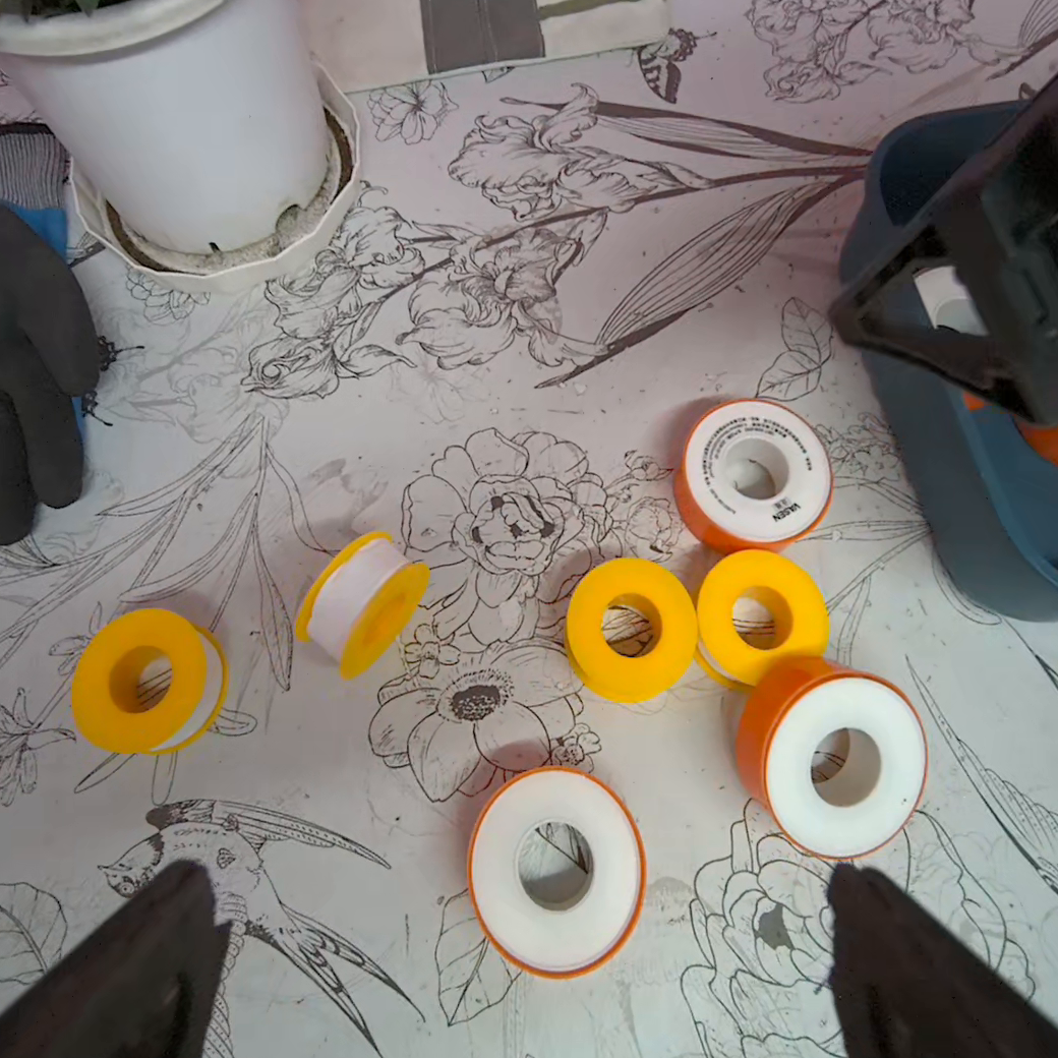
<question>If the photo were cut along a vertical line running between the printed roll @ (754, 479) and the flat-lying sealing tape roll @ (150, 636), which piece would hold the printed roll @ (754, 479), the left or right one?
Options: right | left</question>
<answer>right</answer>
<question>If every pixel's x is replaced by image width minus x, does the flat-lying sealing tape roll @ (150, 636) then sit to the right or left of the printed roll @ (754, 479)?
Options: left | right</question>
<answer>right</answer>
